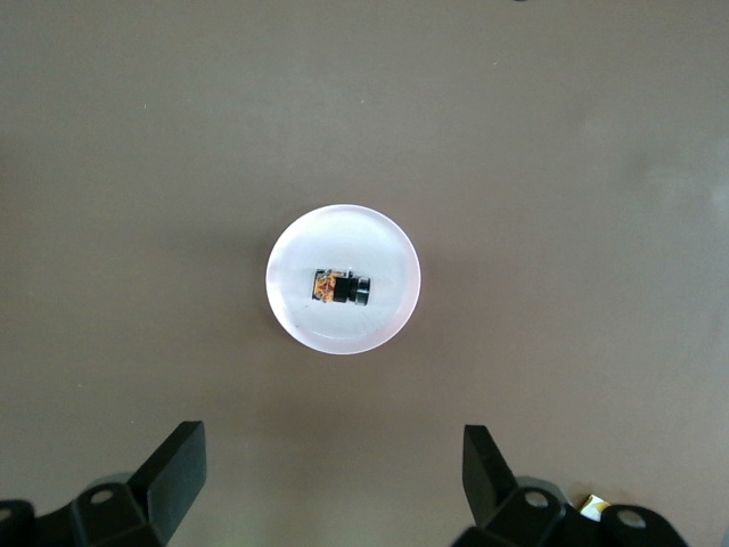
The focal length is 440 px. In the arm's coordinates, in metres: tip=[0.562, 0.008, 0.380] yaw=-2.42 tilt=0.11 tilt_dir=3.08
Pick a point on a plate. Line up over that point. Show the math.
Plate: at (347, 238)
Spot straight below the gripper: (329, 264)
Offset right in the image: about 0.022 m
Offset up in the image: about 0.030 m
Image right, in the arm's axes = (cos(yaw), sin(yaw)) = (cos(-2.42), sin(-2.42)) = (-0.751, -0.661)
Image up, in the arm's axes = (-sin(yaw), cos(yaw)) = (0.661, -0.751)
Move = offset right * image right + offset up * image up = 0.022 * (-0.751, -0.661) + 0.030 * (0.661, -0.751) = (0.003, -0.037) m
New position = tip + move = (0.562, 0.008) + (0.003, -0.037) = (0.565, -0.029) m
Distance to move = sqrt(0.003^2 + (-0.037)^2) = 0.037 m
Lined up already (within 0.02 m)? 0.037 >= 0.02, so no
